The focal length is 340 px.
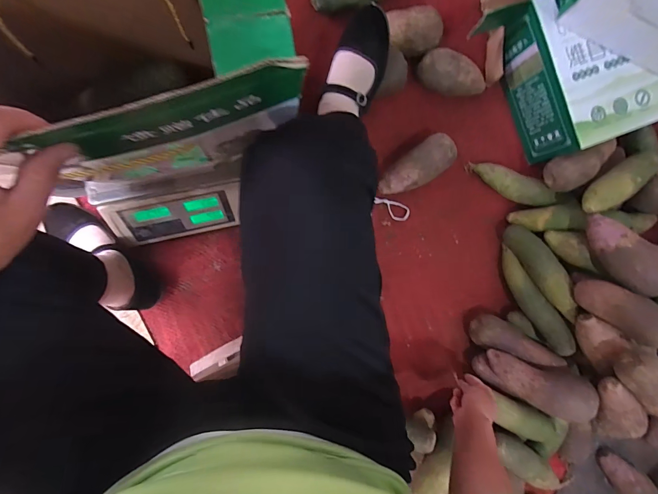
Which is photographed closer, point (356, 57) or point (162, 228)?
point (356, 57)

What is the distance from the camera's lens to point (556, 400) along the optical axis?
0.601 meters

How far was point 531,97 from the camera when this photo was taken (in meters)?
0.645

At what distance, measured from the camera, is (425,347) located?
70.6 centimetres

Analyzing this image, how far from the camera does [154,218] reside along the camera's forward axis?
58.9 cm

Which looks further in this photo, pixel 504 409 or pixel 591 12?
pixel 504 409

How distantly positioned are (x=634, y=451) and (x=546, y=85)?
2.850 ft

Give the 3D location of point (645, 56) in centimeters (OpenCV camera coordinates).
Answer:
(55.5, -33.3, 58.8)

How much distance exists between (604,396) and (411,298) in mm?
358

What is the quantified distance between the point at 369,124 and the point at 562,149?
0.361m

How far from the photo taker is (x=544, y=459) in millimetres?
682

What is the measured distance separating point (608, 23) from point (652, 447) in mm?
916

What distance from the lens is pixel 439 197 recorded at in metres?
0.689

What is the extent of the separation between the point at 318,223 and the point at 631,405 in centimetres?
65.4

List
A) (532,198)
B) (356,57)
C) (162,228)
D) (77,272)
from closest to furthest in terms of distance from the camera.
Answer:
(77,272) → (356,57) → (162,228) → (532,198)

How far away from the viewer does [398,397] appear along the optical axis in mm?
376

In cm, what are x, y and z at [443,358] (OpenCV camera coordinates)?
(23.9, 23.4, 70.2)

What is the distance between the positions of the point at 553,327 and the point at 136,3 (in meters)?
0.818

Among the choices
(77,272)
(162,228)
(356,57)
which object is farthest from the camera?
(162,228)

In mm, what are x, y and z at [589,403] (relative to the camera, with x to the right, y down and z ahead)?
(459, 276, 590)

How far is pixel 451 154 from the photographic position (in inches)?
25.01

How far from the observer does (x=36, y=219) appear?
0.220 metres

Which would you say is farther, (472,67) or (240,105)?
(472,67)
